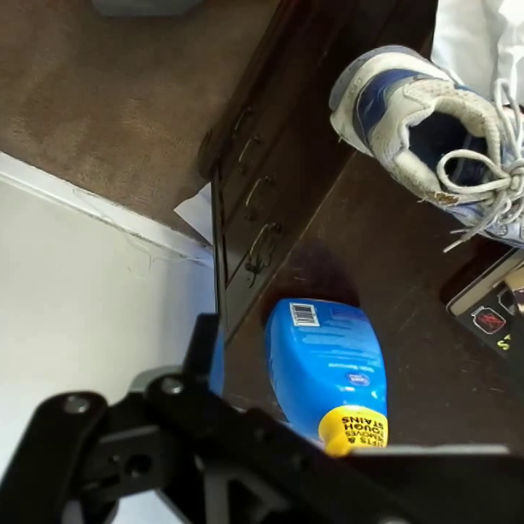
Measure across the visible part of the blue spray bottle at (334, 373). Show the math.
True size ≈ 10.9 cm
Edges: (271, 383), (384, 366)
Size in the image = sqrt((384 - 271)^2 + (383 - 366)^2) = 114 px
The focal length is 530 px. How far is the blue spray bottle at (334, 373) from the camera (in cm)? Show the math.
Distance from the camera = focal length * true size / size in the image = 530 * 10.9 / 114 = 50.7 cm
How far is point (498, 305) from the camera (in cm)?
56.6
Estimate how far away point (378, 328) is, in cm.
60.6
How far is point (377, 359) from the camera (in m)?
0.511
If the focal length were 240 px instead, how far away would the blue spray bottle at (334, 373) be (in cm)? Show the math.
Distance from the camera = focal length * true size / size in the image = 240 * 10.9 / 114 = 22.9 cm
